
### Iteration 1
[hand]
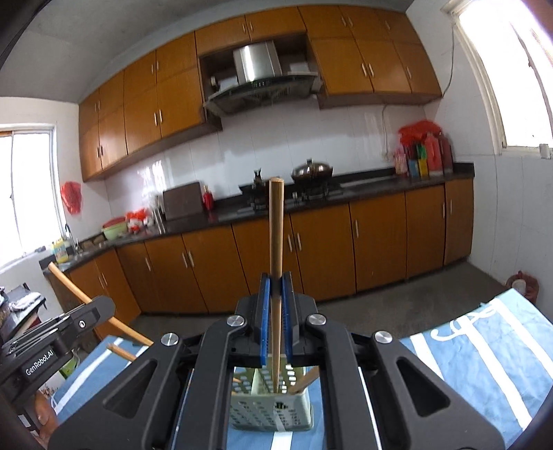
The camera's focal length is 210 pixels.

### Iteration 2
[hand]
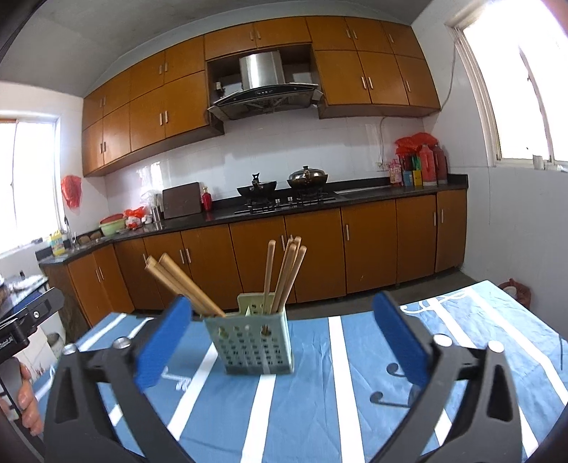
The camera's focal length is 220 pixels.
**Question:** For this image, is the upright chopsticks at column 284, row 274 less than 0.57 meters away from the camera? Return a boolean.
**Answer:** True

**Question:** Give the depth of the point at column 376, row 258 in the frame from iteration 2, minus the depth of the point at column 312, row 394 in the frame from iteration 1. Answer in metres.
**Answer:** 1.24 meters.

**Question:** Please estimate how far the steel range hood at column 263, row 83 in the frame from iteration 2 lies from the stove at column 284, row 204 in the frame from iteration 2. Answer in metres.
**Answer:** 1.01 meters.

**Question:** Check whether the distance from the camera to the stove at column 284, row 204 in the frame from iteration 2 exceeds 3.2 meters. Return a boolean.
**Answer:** False

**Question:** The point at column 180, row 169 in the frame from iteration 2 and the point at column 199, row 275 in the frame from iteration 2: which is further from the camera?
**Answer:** The point at column 180, row 169 in the frame from iteration 2.

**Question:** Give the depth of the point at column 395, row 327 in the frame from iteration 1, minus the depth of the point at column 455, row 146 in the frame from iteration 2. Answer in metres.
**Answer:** -0.35 meters.

